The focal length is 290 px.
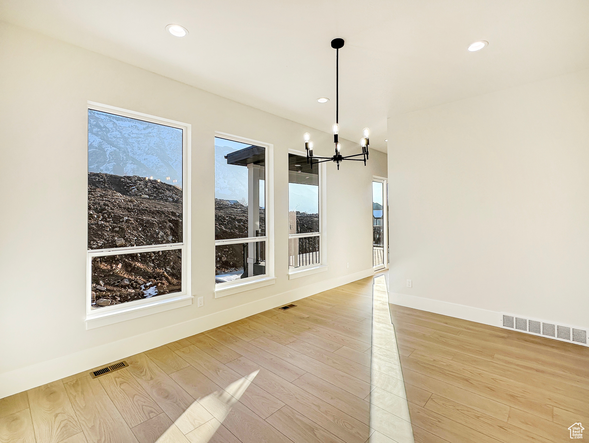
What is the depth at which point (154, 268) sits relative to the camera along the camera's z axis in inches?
120

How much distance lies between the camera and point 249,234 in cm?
405

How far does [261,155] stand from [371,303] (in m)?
2.78

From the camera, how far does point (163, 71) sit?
2.95 metres

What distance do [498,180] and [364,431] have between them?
3.20 meters

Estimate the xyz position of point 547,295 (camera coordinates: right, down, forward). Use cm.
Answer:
(281, 82, 316)

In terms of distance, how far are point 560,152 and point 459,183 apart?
1.00m

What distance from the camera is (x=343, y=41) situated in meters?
2.46

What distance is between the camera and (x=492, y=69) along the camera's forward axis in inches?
116

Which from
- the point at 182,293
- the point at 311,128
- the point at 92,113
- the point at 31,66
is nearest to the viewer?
the point at 31,66

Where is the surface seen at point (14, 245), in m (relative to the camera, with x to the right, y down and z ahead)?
(-2.17, 0.19, 2.21)

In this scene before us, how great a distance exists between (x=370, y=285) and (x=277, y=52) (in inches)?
170

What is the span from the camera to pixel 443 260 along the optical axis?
3.88 m

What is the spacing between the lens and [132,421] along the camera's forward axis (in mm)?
1896

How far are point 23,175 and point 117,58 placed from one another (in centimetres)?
135

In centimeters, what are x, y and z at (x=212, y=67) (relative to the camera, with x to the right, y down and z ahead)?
(-83, -156, 289)

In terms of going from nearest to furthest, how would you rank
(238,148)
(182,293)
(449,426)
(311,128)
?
(449,426) < (182,293) < (238,148) < (311,128)

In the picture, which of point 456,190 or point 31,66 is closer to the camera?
point 31,66

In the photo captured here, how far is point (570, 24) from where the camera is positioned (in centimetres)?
226

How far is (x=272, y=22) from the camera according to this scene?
224cm

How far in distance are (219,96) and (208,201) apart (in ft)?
4.34

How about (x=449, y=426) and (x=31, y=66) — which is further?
(x=31, y=66)

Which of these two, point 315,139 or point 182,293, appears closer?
point 182,293
